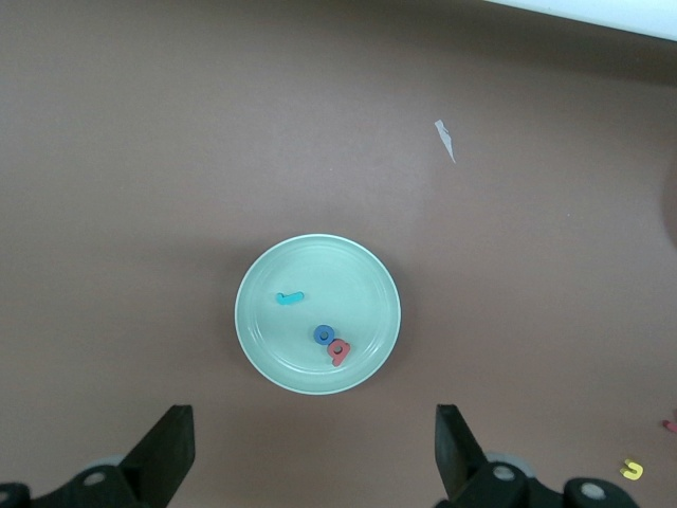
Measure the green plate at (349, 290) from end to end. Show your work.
True size ≈ 19.8 cm
Edges: (260, 256), (374, 371)
Apparent size = sqrt((374 - 260)^2 + (371 - 256)^2) = 162 px
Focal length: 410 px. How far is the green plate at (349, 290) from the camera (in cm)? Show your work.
Distance = focal length * true size / apparent size = 410 * 19.8 / 162 = 50.1 cm
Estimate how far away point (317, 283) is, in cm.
50.8
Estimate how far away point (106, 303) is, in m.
0.50
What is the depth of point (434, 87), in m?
0.49
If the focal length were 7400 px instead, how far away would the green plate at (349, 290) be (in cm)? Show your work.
Distance = focal length * true size / apparent size = 7400 * 19.8 / 162 = 904.4 cm
